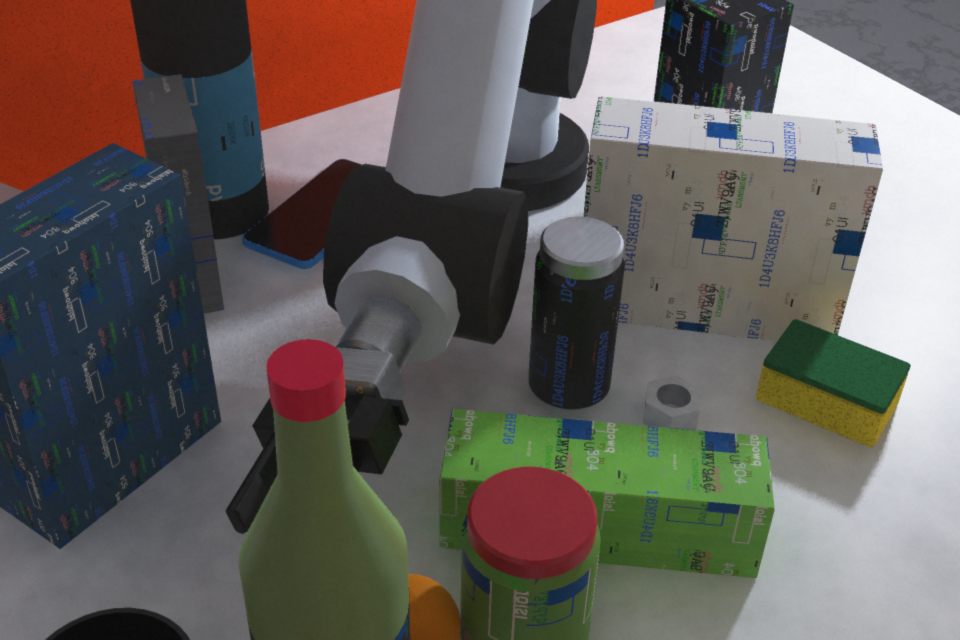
What depth would a depth sensor at the camera report for the box at (732, 213) in inches?
=> 34.9
Distance of the jar at (575, 312) from the lens in inches?
=> 32.5
Work out how far point (608, 445) is from the camera's viewpoint. Give it in inches.
=> 30.4
how far away is the jar at (575, 312) from the box at (732, 213)
Give it in inches.
=> 6.0
Is point (491, 25) more in the foreground than point (354, 476)?
=> no
